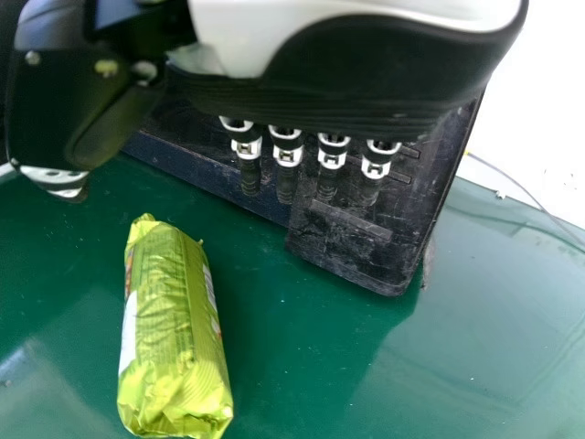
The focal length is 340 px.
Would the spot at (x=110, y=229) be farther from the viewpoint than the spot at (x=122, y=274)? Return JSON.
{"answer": true}
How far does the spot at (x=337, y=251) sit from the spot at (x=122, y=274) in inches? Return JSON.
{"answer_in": 6}
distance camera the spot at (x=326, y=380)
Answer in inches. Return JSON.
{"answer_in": 7}
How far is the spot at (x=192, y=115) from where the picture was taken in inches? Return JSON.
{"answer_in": 11}
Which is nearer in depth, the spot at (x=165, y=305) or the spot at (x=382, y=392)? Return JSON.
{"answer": "spot at (x=165, y=305)"}
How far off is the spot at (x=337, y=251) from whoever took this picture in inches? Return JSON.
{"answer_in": 9}
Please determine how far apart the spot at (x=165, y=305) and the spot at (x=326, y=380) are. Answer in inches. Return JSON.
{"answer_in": 4}
